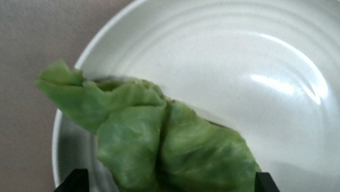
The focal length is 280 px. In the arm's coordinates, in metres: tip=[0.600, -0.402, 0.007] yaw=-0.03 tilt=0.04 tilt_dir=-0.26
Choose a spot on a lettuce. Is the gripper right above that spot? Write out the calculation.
Lettuce: at (166, 169)
Spot straight below the gripper: (172, 185)
Offset right in the image ≈ -0.003 m
Offset up in the image ≈ 0.013 m
Image right, in the arm's axes = (cos(yaw), sin(yaw)) = (cos(-0.03), sin(-0.03)) = (1.000, -0.030)
Image up, in the arm's axes = (-sin(yaw), cos(yaw)) = (0.030, 1.000)
Move = offset right × image right + offset up × image up = -0.003 × (1.000, -0.030) + 0.013 × (0.030, 1.000) = (-0.003, 0.013) m
Target = tip + move = (0.600, -0.402) + (-0.003, 0.013) = (0.597, -0.389) m
Length of the move = √((-0.003)² + 0.013²) = 0.013 m
Lined up (within 0.02 m)? 0.013 < 0.02, so yes
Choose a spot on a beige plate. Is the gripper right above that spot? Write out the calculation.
Beige plate: at (319, 46)
Spot straight below the gripper: (172, 185)
Offset right in the image ≈ 0.085 m
Offset up in the image ≈ 0.078 m
Image right, in the arm's axes = (cos(yaw), sin(yaw)) = (cos(-0.03), sin(-0.03)) = (1.000, -0.030)
Image up, in the arm's axes = (-sin(yaw), cos(yaw)) = (0.030, 1.000)
Move = offset right × image right + offset up × image up = 0.085 × (1.000, -0.030) + 0.078 × (0.030, 1.000) = (0.087, 0.075) m
Target = tip + move = (0.600, -0.402) + (0.087, 0.075) = (0.687, -0.327) m
Length of the move = √(0.087² + 0.075²) = 0.115 m
Lined up (within 0.02 m)? 0.115 ≥ 0.02, so no
